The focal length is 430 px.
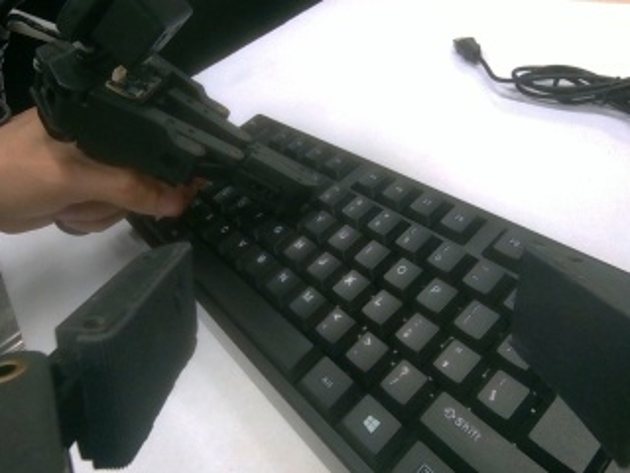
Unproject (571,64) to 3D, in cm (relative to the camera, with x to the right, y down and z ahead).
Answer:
(18.7, -12.6, 31.0)

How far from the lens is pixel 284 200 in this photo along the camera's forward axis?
238 mm

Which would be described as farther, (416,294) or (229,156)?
(229,156)

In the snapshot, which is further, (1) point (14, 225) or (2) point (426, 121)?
(2) point (426, 121)

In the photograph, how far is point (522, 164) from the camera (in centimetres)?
25.3

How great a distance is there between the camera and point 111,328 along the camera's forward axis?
61mm

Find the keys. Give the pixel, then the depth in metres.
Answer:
(400, 272), 0.193 metres

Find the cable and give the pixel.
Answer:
(607, 83)

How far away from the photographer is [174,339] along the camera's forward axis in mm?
81

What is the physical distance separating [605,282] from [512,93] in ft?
0.88

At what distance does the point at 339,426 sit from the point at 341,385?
0.01m

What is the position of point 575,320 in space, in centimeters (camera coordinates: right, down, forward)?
(4.7, 1.5, 7.7)

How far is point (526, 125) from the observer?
276 mm

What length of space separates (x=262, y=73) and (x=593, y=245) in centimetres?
33.5

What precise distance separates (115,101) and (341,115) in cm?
18.9

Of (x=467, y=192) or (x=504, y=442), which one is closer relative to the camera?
(x=504, y=442)

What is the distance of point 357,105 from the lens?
0.34 m

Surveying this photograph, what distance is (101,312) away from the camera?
0.213ft

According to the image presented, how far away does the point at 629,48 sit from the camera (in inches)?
12.04
